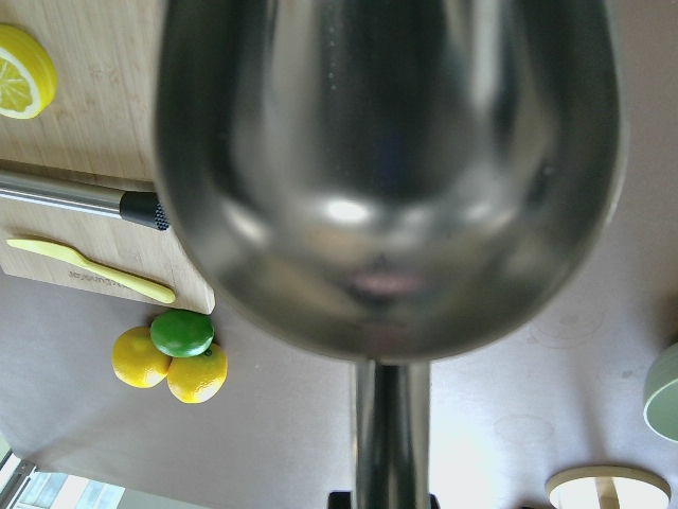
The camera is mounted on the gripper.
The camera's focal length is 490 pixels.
more distant of point (x=436, y=444) / point (x=306, y=286): Point (x=436, y=444).
more distant of point (x=480, y=475) / point (x=30, y=172): Point (x=480, y=475).
more distant of point (x=635, y=123) / point (x=84, y=399): Point (x=84, y=399).
point (x=53, y=226) z distance from camera: 467 millimeters.
point (x=306, y=286) → point (x=635, y=123) length: 269 millimeters.
